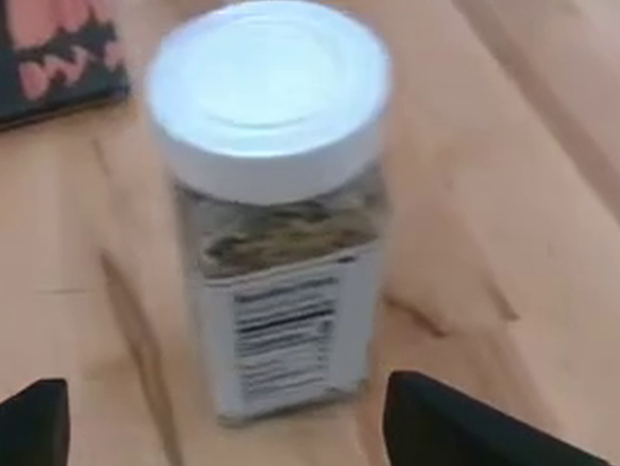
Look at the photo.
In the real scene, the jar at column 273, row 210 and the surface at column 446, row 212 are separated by thirteen centimetres, point to point.
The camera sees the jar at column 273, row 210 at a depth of fourteen centimetres.
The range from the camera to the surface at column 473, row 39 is thirty-two centimetres.
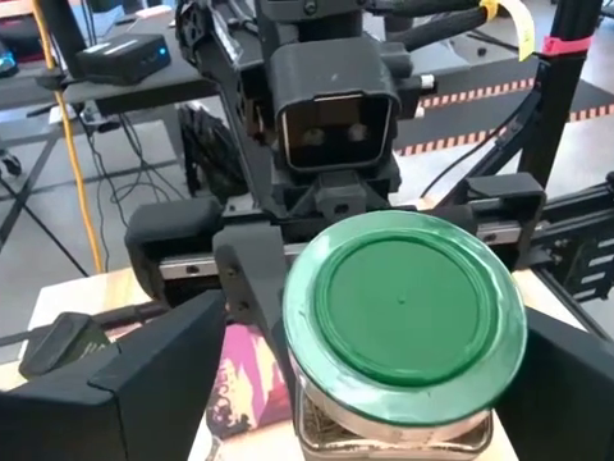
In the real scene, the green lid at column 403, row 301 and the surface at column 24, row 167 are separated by three hundred twenty-five centimetres, point to point.
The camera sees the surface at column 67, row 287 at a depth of seventy centimetres.
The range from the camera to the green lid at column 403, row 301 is seven centimetres.
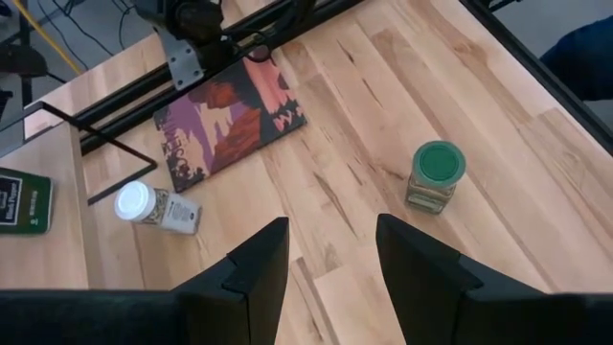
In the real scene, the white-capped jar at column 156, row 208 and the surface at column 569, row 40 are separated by eighty-two centimetres, point to point.
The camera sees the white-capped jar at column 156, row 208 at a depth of thirty-five centimetres.
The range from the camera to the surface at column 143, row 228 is forty-five centimetres.
